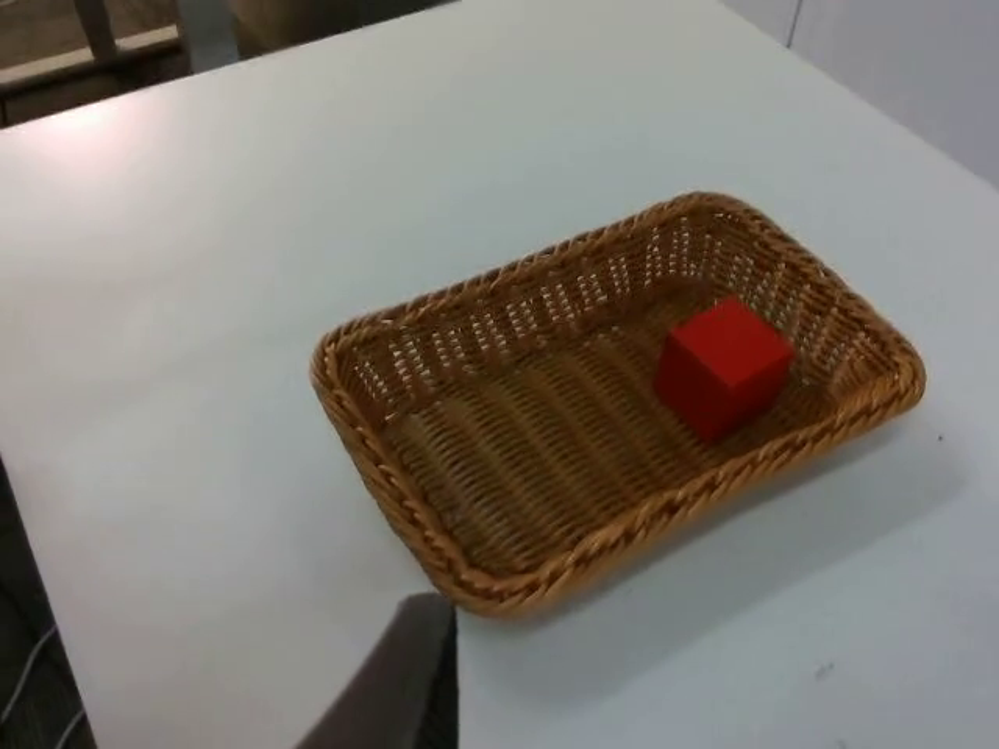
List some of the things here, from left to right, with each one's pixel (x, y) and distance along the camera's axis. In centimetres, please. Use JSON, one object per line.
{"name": "brown wicker basket", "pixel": [508, 425], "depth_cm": 53.9}
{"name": "red cube", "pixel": [723, 367], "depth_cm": 49.9}

